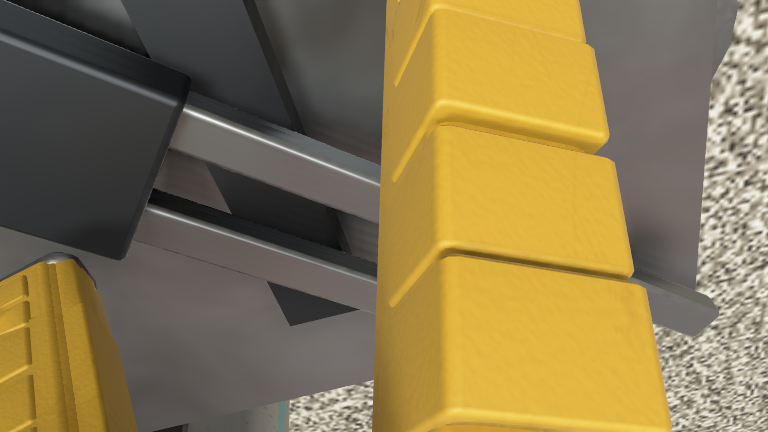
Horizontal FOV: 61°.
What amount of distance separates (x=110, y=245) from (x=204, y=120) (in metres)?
0.041

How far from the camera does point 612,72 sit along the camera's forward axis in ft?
0.553

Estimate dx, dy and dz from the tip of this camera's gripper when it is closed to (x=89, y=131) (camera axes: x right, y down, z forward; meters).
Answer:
(-0.054, -0.014, -0.004)

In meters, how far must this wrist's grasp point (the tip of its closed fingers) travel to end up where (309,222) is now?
0.037

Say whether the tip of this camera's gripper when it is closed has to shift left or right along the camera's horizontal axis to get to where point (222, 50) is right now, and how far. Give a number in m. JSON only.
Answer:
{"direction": "left", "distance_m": 0.027}

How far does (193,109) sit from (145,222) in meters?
0.035

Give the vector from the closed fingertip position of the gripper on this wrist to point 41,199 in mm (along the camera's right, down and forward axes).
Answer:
(-69, 0, 6)

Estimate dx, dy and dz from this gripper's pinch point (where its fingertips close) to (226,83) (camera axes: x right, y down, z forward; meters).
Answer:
(-0.027, -0.027, 0.007)

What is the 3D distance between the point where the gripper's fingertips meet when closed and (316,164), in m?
0.017

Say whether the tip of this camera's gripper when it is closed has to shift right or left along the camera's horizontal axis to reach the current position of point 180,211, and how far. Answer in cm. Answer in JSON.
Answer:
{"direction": "left", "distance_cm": 4.2}

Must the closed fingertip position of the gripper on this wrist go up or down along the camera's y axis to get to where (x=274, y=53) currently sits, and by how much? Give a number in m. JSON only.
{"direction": "up", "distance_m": 0.036}

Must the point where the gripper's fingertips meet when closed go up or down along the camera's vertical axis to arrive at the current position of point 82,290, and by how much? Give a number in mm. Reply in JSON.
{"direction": "down", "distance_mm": 19}

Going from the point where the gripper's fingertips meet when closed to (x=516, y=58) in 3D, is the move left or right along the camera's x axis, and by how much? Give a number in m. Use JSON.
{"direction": "right", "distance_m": 0.021}

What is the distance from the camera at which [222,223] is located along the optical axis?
16.5 centimetres

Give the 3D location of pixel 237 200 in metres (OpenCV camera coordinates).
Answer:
(-0.038, -0.004, 0.169)

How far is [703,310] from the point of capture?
7.83 inches

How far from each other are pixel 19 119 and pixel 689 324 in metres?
0.192

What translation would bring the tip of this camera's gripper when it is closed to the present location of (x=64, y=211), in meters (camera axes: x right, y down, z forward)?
(-0.065, 0.003, 0.008)

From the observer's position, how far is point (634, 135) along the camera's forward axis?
0.596 feet

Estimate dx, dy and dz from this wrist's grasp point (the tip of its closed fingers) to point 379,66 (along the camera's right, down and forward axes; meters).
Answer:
(0.008, -0.034, 0.021)
